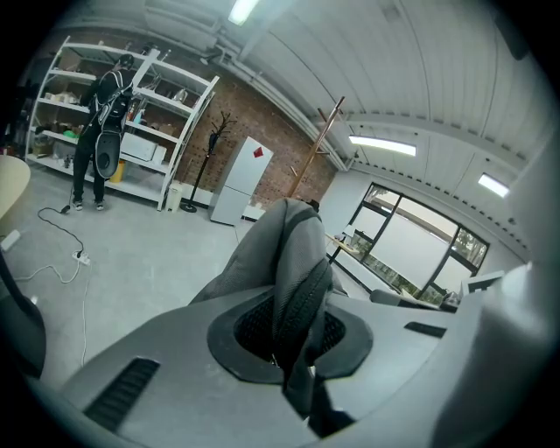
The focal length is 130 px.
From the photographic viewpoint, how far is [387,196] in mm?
2926

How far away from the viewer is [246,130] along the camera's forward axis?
6.858 ft

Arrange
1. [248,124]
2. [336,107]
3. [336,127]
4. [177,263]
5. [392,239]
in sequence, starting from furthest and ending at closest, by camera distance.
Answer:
[392,239]
[336,127]
[248,124]
[177,263]
[336,107]

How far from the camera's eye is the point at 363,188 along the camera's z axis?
3320mm

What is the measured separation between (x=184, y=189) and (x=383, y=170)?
4483 millimetres

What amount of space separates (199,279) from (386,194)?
4185 mm

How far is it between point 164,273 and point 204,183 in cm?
183.2

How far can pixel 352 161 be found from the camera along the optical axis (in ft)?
11.070

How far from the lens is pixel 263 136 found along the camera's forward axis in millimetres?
2303

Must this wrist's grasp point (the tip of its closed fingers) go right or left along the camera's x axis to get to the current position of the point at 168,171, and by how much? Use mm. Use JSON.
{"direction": "left", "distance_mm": 1453}

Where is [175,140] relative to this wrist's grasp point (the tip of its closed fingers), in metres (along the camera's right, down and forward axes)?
(-1.304, -1.066, 1.064)

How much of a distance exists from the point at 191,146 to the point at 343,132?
9.931 feet

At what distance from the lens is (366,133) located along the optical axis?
2.022 meters

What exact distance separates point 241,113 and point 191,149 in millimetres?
1066

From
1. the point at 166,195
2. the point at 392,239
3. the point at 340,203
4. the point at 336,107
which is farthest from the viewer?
the point at 340,203

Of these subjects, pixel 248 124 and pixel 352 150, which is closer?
pixel 248 124

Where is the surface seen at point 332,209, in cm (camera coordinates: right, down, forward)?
(149.3, -44.2, 385.6)

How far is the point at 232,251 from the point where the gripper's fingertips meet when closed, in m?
1.715

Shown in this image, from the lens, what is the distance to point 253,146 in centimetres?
178.7

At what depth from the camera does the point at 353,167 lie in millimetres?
3420

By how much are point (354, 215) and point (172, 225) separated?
3961mm

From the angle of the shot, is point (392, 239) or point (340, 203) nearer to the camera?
point (392, 239)

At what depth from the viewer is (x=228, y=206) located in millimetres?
2055

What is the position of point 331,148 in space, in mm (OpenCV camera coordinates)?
(1142, -1795, 2772)

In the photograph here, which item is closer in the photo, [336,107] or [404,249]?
[336,107]

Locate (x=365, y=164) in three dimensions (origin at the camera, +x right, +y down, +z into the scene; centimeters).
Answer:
(230.6, -168.4, 316.4)

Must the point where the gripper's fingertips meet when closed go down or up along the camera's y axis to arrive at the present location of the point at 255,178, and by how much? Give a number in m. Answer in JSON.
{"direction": "up", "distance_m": 0.805}
